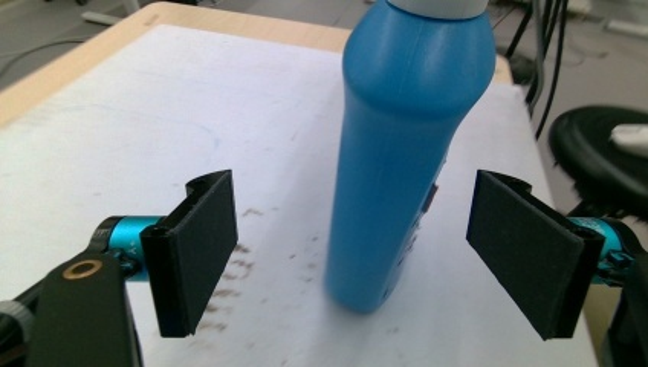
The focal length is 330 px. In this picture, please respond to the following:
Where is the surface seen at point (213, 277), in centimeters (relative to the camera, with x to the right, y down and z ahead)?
(-2.9, 2.5, 8.7)

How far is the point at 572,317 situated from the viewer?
0.069 meters

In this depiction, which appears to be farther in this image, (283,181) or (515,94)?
(515,94)

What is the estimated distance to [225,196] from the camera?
96mm

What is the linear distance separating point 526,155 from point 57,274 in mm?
366

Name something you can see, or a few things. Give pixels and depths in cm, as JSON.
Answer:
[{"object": "bottle", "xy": [405, 153], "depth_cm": 11.7}]

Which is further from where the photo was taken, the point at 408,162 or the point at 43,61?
the point at 43,61

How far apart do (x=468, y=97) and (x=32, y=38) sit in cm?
250.4

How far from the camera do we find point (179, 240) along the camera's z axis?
0.230 feet

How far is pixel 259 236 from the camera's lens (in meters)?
0.247

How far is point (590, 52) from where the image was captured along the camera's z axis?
2.025m

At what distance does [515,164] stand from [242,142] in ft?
0.859

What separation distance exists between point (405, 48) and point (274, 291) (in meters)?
0.173

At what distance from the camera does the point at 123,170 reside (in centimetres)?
28.6

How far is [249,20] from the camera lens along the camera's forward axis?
534mm

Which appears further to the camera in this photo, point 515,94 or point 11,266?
point 515,94

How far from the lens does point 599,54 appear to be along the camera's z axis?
2.010m

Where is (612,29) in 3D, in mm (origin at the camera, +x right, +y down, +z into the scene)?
(1977, -1055, 2268)
